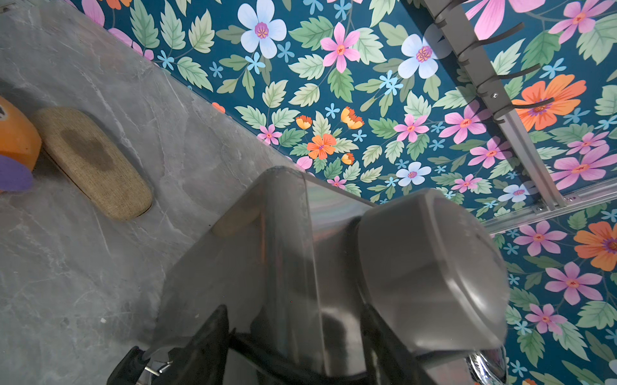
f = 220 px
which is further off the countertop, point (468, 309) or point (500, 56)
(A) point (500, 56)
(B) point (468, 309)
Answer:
(A)
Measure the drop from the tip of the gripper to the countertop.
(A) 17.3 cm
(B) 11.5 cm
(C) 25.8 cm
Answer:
(C)
